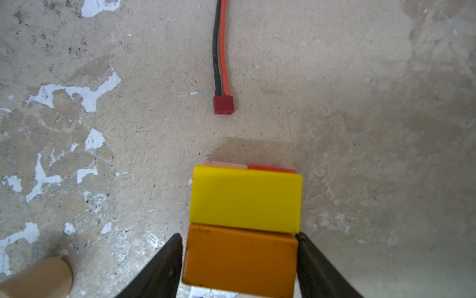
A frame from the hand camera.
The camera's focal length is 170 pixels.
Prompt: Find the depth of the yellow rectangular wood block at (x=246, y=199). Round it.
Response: roughly 9 centimetres

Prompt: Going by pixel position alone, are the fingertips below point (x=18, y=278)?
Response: no

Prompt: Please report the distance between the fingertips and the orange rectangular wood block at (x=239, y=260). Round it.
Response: roughly 1 centimetre

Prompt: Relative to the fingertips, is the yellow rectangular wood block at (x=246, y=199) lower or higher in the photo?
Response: higher

